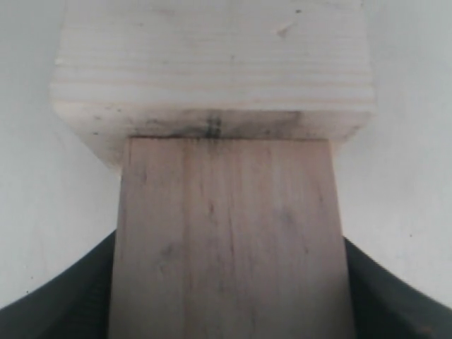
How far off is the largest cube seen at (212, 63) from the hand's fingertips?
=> roughly 0.065 meters
